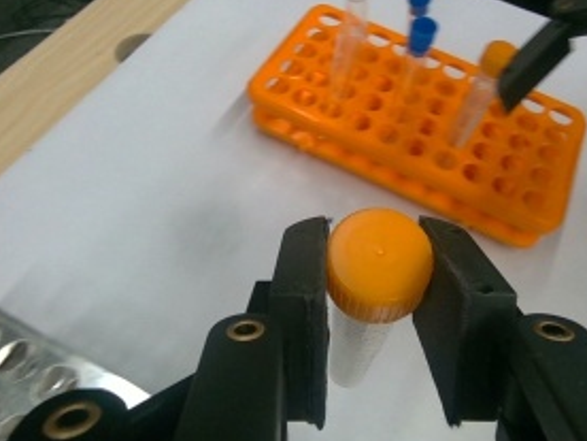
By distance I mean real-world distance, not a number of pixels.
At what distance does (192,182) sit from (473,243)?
0.292 m

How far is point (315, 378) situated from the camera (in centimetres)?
7.8

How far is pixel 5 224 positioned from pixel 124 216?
0.080m

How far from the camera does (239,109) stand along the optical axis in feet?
1.293

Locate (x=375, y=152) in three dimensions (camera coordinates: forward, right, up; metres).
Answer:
(0.323, 0.058, 0.048)

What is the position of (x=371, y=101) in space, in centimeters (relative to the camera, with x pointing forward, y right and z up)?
(34.7, 6.0, 9.1)

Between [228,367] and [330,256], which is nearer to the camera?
[228,367]

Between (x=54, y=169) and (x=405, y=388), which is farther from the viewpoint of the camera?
(x=54, y=169)

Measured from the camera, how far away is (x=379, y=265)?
8.7 cm

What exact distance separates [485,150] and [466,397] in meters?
0.288

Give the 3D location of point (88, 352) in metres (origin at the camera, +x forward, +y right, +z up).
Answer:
(0.293, -0.126, -0.082)

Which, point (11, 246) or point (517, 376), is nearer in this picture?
point (517, 376)

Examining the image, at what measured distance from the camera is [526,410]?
65mm

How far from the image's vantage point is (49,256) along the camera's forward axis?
324mm

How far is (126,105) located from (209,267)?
0.541ft

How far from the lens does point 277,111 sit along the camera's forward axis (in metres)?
0.342

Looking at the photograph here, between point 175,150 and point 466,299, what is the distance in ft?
1.084

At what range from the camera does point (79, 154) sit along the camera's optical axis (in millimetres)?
366

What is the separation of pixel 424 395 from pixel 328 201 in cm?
15.3

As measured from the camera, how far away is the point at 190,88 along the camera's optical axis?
15.92 inches

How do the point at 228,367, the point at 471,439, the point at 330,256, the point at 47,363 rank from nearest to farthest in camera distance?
the point at 228,367 < the point at 330,256 < the point at 47,363 < the point at 471,439

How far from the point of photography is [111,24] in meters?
0.470

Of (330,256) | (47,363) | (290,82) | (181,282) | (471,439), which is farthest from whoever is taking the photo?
(290,82)
